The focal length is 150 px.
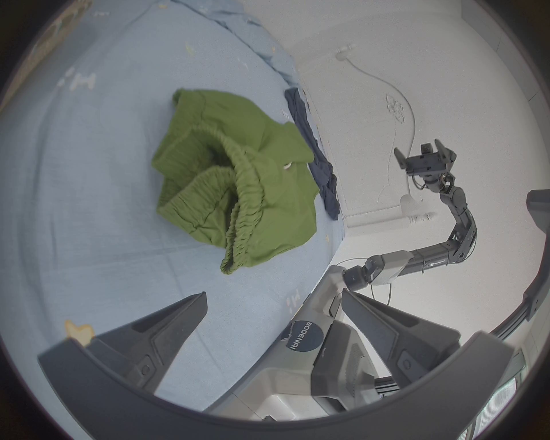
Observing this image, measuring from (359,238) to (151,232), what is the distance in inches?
39.79

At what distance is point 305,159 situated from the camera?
365mm

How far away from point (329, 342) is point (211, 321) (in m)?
0.203

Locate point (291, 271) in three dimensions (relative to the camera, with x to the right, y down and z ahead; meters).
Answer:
(0.033, 0.102, 0.288)

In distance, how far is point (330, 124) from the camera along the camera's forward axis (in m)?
0.880

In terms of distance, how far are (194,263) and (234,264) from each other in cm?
5.2

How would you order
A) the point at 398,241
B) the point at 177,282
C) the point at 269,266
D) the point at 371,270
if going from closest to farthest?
the point at 177,282 < the point at 269,266 < the point at 371,270 < the point at 398,241

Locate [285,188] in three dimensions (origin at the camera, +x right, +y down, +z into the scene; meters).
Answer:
(0.011, -0.034, 0.158)

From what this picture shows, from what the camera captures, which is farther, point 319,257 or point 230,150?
point 319,257

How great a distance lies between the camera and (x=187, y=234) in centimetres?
14.0

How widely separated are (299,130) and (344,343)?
674mm

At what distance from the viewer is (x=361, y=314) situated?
67 mm

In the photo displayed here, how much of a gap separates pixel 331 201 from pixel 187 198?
0.577 m

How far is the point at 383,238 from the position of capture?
30.95 inches

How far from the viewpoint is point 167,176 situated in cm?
11.6

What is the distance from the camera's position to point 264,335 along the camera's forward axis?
0.622 ft

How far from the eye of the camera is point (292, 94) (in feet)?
1.723

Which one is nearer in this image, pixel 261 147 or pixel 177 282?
pixel 177 282

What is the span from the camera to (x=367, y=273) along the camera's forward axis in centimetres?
42.9

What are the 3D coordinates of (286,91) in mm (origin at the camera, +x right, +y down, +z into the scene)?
(50, -570, 528)

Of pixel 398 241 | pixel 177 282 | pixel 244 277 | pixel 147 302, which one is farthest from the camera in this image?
pixel 398 241

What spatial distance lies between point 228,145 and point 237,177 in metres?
0.029
